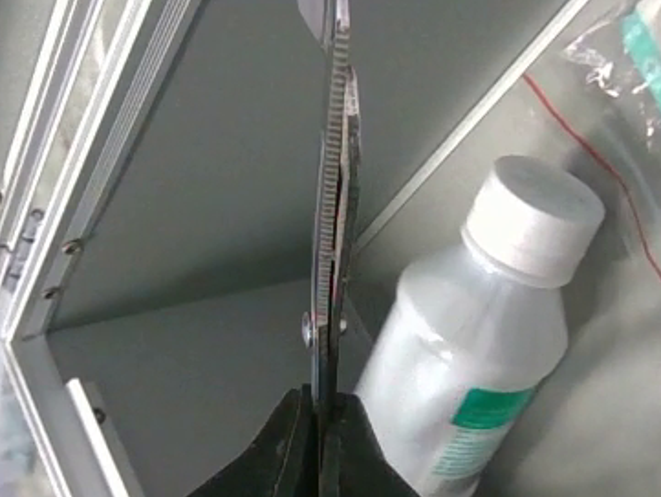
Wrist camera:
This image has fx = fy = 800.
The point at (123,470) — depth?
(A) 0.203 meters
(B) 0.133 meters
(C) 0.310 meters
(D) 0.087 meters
(A) 0.203 meters
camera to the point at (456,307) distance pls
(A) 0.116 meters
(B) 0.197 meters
(B) 0.197 meters
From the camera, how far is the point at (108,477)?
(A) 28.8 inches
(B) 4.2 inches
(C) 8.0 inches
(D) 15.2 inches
(C) 8.0 inches
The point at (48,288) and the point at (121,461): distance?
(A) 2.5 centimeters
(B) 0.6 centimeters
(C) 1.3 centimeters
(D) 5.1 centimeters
(D) 5.1 centimeters
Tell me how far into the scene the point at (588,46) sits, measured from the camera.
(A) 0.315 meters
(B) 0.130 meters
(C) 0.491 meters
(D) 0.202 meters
(D) 0.202 meters
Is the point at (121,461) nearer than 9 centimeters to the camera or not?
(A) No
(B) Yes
(A) No
